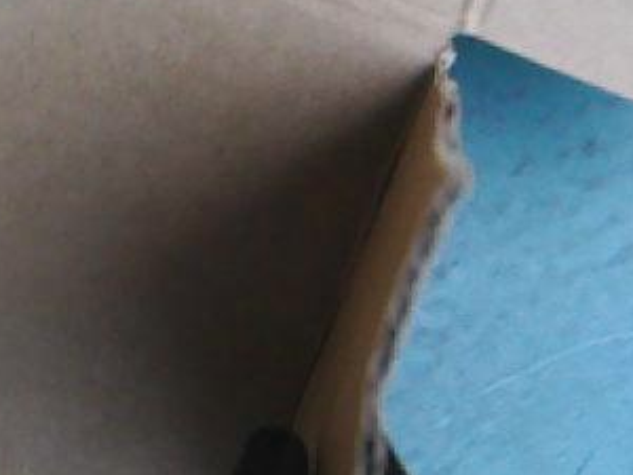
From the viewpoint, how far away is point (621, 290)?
0.222 meters

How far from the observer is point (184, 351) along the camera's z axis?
19.5 centimetres

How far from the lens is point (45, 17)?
0.595ft

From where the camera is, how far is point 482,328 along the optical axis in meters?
0.214

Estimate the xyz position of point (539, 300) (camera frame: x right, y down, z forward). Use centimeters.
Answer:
(4.6, 1.3, 21.7)

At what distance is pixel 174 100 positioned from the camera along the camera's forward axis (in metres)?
0.189

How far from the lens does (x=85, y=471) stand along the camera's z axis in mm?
194

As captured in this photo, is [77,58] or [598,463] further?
[598,463]

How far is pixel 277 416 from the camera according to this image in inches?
7.94

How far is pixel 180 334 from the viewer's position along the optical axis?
0.637ft

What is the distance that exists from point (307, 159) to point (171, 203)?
27 millimetres

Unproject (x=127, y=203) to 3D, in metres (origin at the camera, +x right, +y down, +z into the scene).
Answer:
(-0.034, -0.006, 0.188)

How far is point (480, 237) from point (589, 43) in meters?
0.044

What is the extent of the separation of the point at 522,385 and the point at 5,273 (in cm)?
10.7

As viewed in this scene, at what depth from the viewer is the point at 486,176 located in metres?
0.210

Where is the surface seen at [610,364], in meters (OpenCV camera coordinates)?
(0.063, 0.027, 0.224)

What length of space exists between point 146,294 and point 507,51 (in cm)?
8.5

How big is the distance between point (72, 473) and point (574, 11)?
0.131 meters

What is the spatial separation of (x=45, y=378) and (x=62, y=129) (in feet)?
0.148
